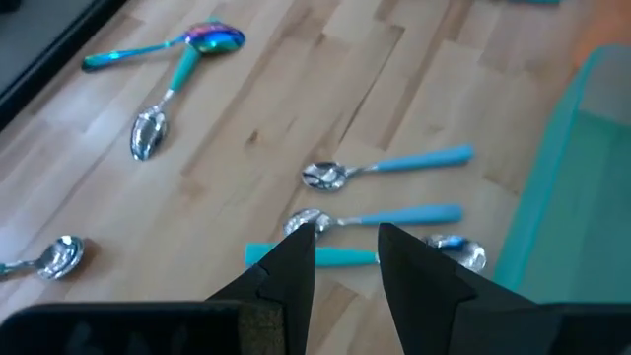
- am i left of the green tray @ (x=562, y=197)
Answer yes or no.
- Yes.
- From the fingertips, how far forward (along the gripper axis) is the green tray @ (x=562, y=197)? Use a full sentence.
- To be level with the green tray @ (x=562, y=197), the gripper must still advance 0.155m.
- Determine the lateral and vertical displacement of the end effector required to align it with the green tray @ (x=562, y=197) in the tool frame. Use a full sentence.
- To line the gripper up with the green tray @ (x=562, y=197) in its own frame, it should move 0.199m to the right and 0.051m down.
